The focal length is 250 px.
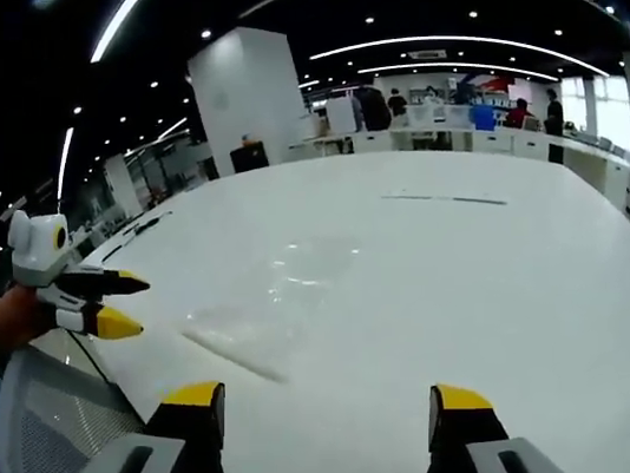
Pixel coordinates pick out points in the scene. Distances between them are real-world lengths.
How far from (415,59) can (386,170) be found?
18.019 ft

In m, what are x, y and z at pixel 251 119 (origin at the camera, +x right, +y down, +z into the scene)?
(-0.689, -1.284, 2.438)

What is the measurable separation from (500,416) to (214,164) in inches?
124.35

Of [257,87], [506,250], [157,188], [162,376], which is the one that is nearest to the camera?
[162,376]

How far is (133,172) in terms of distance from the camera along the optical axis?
4265 millimetres

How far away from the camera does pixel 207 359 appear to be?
23.7 cm

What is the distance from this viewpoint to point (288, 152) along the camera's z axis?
2648mm

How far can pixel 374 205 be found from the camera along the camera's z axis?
20.23 inches

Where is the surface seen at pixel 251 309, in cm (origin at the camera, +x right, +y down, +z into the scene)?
(-8.2, 9.2, 30.1)

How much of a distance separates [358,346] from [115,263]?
0.87 metres

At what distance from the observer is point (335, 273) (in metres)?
0.33

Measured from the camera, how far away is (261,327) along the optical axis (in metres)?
0.27

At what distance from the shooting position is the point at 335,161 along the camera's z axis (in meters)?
1.07

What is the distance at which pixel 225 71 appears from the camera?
2258 millimetres

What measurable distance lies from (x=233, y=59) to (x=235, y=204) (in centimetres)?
246.4

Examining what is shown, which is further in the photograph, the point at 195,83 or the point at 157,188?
the point at 157,188

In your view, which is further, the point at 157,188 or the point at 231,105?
the point at 157,188

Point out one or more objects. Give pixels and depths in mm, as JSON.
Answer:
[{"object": "bag", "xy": [258, 307], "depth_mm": 301}]
